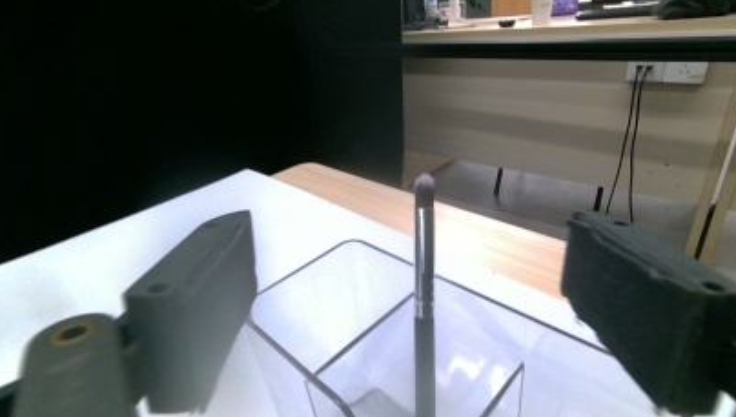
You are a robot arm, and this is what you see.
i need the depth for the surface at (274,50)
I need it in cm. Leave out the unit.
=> 106.1
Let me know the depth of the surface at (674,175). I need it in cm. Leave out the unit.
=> 113.7
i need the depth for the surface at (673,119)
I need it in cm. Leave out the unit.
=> 107.8
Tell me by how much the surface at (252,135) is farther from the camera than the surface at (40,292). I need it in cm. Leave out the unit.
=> 72.2
